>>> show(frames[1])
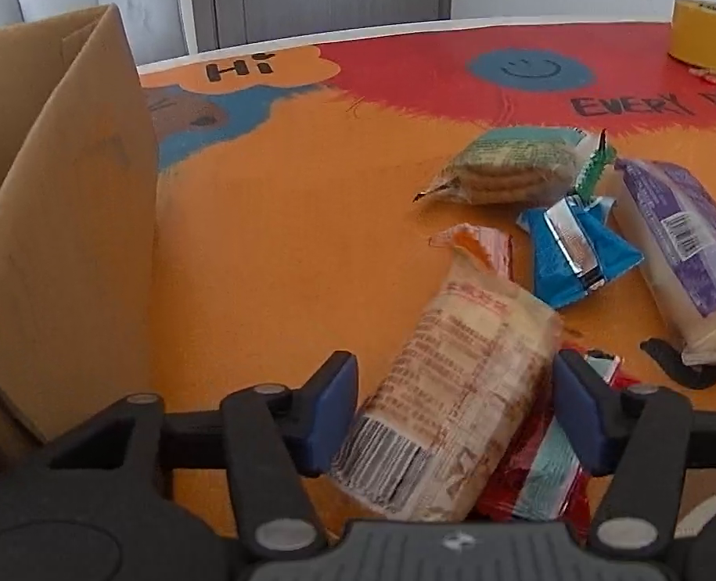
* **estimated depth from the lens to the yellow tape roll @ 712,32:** 37.4cm.
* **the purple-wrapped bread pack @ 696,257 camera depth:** 18.1cm.
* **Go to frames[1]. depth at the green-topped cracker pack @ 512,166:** 22.7cm.
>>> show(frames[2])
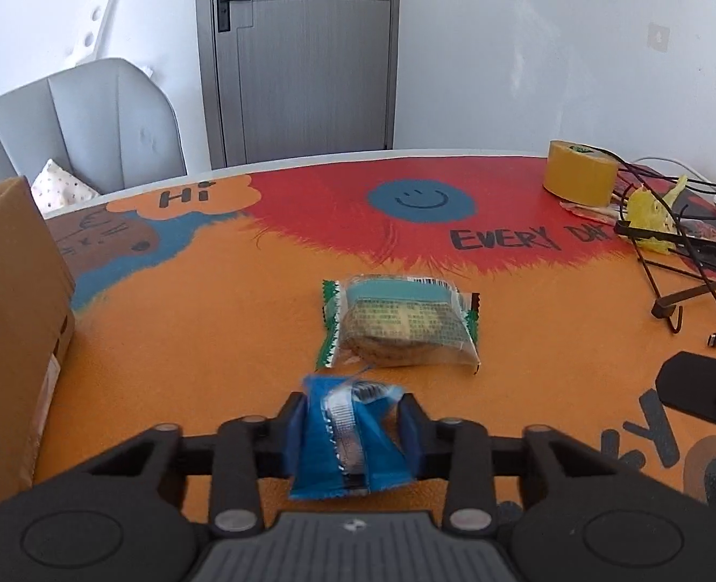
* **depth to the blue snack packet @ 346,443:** 12.3cm.
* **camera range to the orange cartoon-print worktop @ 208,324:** 20.9cm.
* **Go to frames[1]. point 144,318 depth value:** 18.0cm.
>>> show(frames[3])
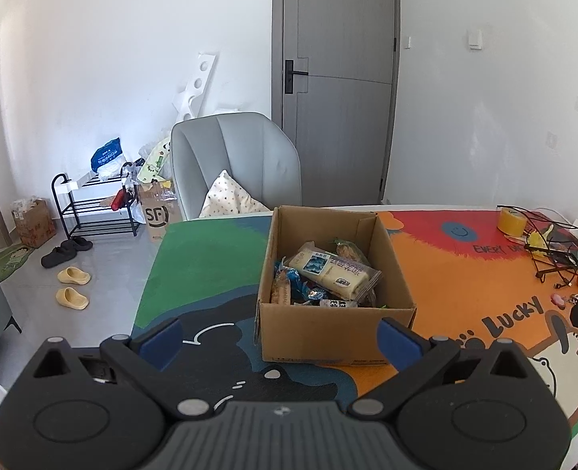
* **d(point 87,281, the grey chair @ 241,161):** 124.7cm.
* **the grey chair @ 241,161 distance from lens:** 99.6cm.
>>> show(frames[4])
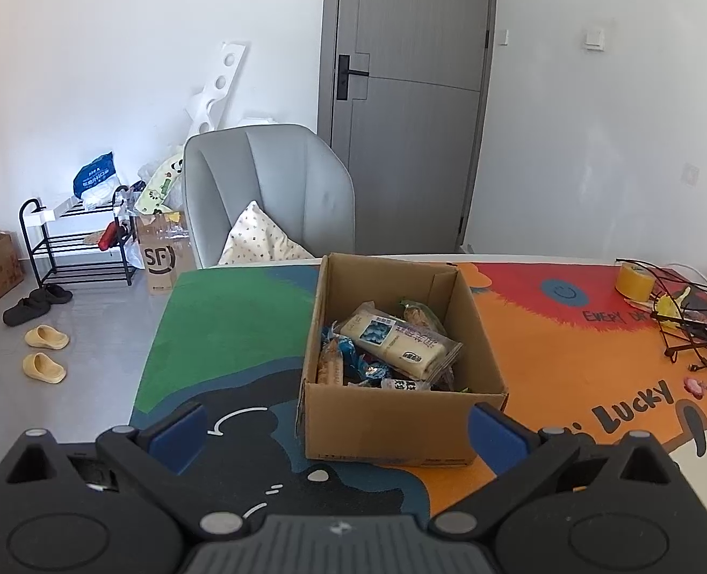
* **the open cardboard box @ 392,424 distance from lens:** 28.4cm.
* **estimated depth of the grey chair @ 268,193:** 98.9cm.
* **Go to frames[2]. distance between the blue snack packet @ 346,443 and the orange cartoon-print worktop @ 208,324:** 12.0cm.
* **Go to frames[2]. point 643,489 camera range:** 5.7cm.
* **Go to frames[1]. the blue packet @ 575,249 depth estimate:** 19.8cm.
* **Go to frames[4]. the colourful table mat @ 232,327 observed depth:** 47.7cm.
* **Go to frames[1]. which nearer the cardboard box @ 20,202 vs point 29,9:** The cardboard box @ 20,202.
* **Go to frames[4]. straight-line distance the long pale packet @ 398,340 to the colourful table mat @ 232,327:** 21.7cm.
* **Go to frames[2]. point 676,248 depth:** 29.4cm.
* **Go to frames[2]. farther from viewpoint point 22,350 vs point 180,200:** Point 180,200.
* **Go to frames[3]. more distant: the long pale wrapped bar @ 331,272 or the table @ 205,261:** The table.
